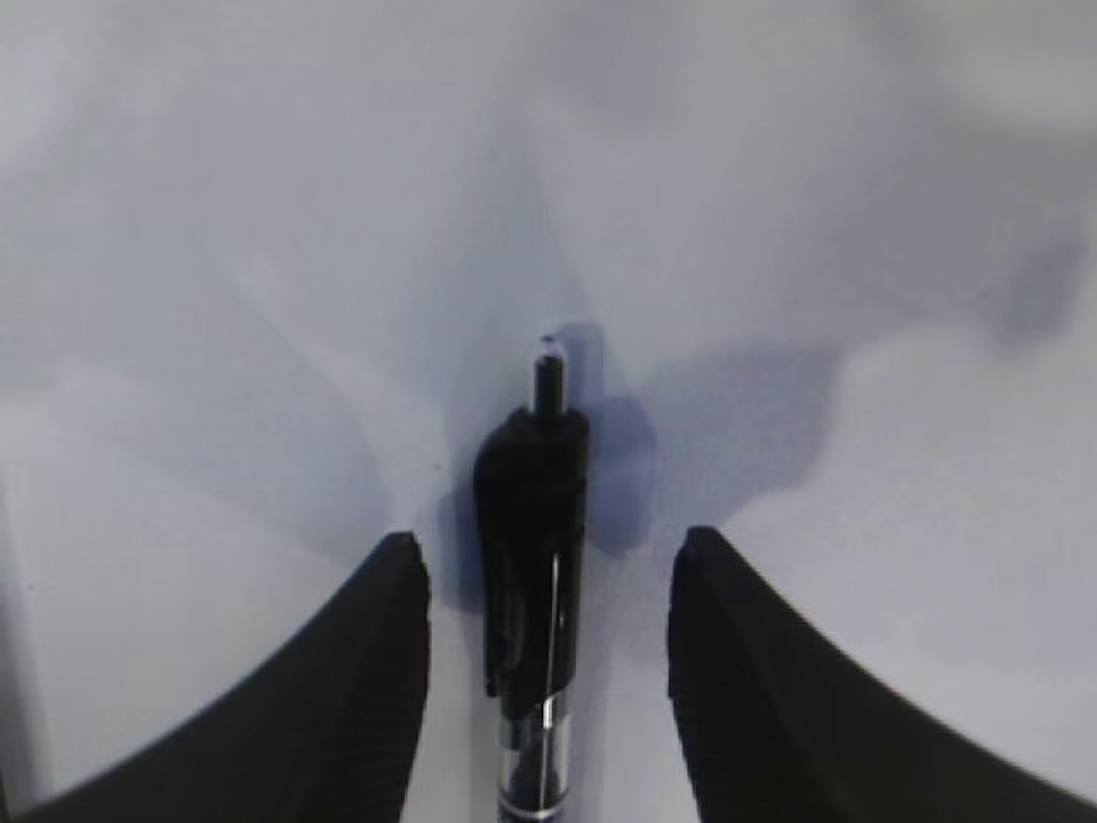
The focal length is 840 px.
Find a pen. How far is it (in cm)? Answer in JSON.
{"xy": [532, 463], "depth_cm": 11.3}
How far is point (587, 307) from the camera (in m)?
0.11
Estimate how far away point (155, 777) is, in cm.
6.5
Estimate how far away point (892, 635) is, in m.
0.14
